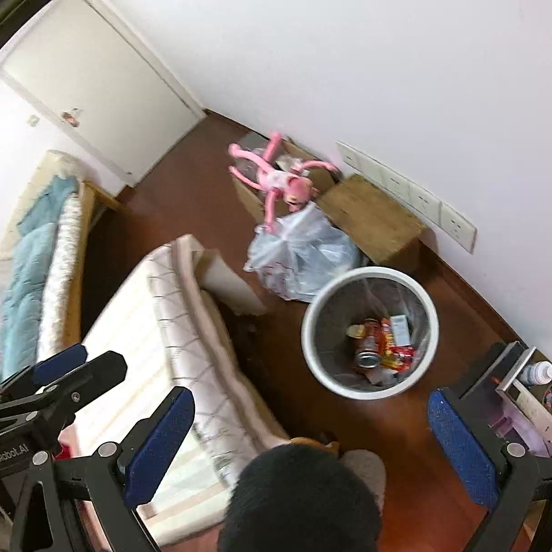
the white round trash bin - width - 25.2 centimetres.
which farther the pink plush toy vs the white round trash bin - The pink plush toy.
